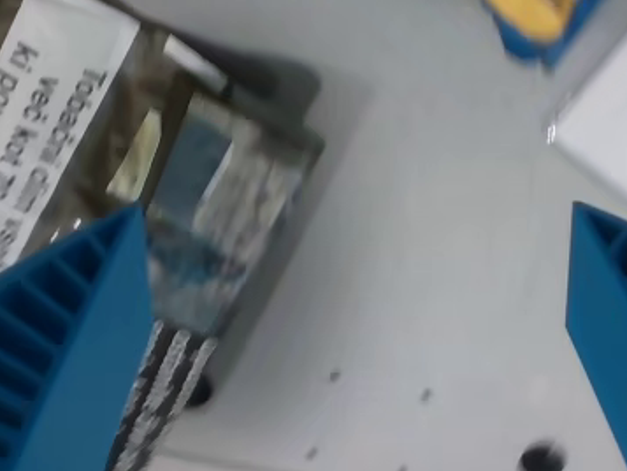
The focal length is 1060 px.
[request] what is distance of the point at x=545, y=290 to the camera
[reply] Depth: 38.4 centimetres.
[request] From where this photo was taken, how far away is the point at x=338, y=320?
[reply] It's about 39.3 centimetres away.
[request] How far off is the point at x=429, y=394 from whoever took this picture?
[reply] I'd say 40.5 centimetres.
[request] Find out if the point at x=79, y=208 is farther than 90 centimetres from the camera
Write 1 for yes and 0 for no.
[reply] 0
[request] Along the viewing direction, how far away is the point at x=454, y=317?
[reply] The depth is 39.1 centimetres.
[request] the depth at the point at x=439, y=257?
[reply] It's about 38.1 centimetres away.
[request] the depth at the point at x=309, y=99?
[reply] The camera is 35.9 centimetres from the point at x=309, y=99.
